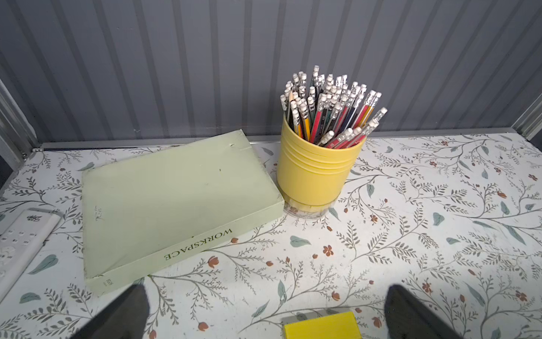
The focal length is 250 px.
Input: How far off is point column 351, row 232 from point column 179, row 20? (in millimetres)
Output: 428 mm
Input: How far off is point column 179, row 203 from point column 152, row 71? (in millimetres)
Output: 239 mm
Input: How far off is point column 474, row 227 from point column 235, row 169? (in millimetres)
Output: 427 mm
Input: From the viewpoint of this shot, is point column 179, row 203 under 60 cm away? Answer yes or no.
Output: yes
